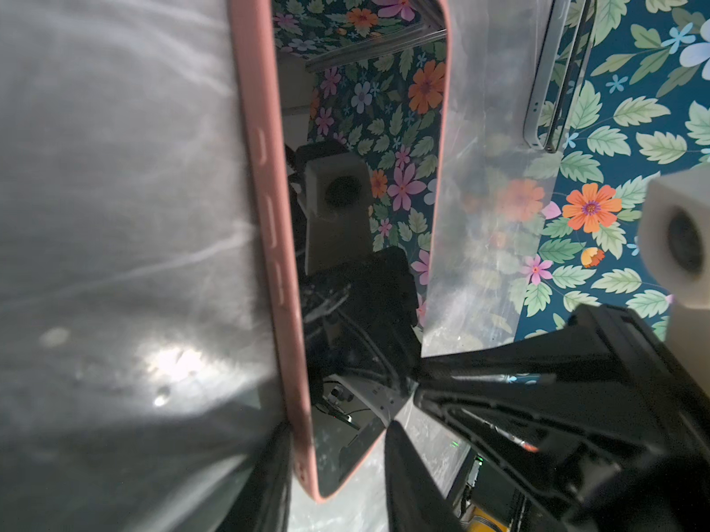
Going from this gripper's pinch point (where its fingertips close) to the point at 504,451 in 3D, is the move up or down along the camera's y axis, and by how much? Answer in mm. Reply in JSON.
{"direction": "down", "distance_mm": 23}

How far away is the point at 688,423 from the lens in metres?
0.103

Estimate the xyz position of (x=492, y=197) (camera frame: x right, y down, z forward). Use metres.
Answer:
(0.107, -0.050, 0.238)

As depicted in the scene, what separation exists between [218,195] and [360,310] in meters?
0.061

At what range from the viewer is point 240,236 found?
0.218ft

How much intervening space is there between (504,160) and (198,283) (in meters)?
0.249

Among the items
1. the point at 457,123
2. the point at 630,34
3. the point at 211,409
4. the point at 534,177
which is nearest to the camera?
the point at 211,409

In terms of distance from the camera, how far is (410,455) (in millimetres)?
75

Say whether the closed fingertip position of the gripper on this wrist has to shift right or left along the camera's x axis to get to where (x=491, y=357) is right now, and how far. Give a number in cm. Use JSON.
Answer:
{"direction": "right", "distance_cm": 6.7}

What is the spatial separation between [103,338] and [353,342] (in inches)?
2.79

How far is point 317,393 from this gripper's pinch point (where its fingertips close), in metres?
0.016

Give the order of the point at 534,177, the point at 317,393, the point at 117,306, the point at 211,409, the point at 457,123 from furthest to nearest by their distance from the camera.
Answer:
the point at 534,177, the point at 457,123, the point at 317,393, the point at 211,409, the point at 117,306

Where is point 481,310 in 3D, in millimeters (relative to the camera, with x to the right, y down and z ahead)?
(129, 44, 309)

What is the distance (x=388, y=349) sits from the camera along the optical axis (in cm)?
11.6

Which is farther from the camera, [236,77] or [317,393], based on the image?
[317,393]

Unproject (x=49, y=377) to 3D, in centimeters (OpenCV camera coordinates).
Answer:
(-4.9, 1.7, 4.5)

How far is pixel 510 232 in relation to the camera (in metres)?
0.336

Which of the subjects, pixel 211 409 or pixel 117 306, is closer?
pixel 117 306

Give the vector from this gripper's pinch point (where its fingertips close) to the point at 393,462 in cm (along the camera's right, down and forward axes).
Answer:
(1.5, -0.5, -1.8)

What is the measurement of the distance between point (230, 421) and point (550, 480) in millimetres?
131

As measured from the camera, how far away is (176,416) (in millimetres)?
63

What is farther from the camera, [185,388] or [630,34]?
[630,34]

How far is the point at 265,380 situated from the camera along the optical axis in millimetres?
83

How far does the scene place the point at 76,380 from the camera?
0.047m

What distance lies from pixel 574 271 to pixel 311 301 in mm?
721

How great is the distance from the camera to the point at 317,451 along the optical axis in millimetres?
96

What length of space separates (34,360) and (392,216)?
0.106 meters
